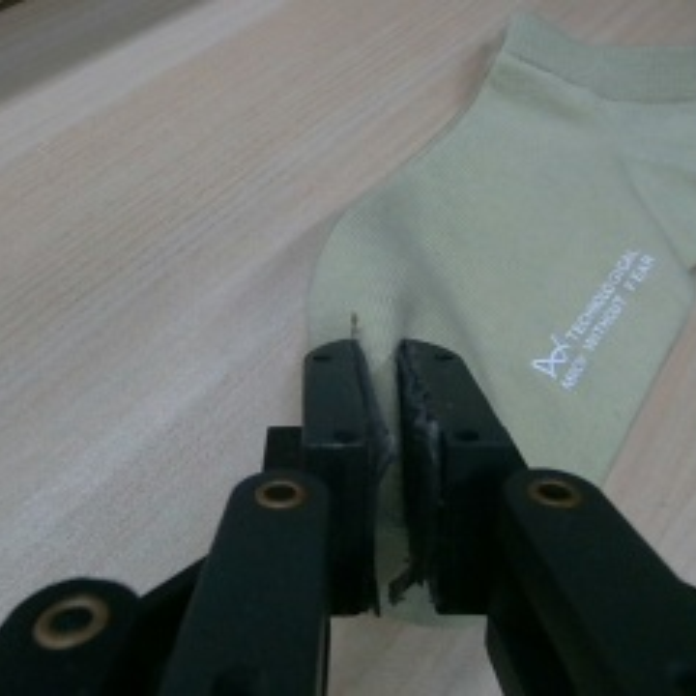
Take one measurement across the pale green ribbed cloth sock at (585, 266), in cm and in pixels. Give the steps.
Actual span ≈ 8.3 cm
Opposite edges: (429, 146), (675, 335)
Span in the image = √((675 - 429)² + (335 - 146)²) = 310 px
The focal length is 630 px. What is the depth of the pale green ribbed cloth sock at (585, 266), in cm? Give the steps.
Depth = focal length × actual span / span in the image = 630 × 8.3 / 310 = 16.9 cm
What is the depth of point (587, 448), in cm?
13.6
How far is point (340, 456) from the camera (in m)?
0.07
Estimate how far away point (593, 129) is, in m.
0.19
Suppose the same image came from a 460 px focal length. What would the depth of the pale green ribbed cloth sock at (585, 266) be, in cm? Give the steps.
Depth = focal length × actual span / span in the image = 460 × 8.3 / 310 = 12.3 cm
